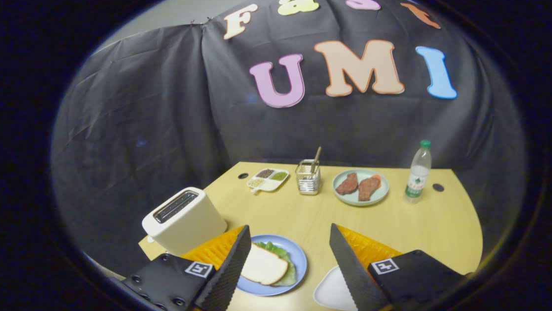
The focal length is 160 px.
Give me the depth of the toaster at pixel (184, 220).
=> approx. 32.6 cm
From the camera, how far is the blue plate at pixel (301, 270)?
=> approx. 26.6 cm
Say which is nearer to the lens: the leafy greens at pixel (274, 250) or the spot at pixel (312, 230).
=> the leafy greens at pixel (274, 250)
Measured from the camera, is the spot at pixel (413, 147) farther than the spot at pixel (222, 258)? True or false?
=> true
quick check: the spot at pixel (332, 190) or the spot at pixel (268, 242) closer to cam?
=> the spot at pixel (268, 242)
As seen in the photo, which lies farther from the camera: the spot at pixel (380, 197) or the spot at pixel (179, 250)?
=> the spot at pixel (380, 197)
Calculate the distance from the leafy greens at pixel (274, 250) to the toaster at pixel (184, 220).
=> approx. 23.8 cm
